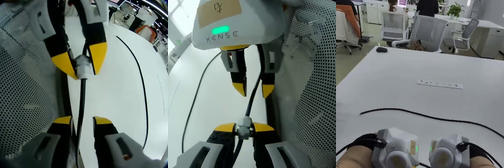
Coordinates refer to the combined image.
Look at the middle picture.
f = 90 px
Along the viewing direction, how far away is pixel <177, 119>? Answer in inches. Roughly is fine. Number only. 10
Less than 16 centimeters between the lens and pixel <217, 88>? no
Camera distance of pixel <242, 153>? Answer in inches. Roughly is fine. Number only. 6
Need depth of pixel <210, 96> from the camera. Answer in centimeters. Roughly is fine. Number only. 28
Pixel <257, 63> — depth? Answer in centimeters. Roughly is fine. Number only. 30
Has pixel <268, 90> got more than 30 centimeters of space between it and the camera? no
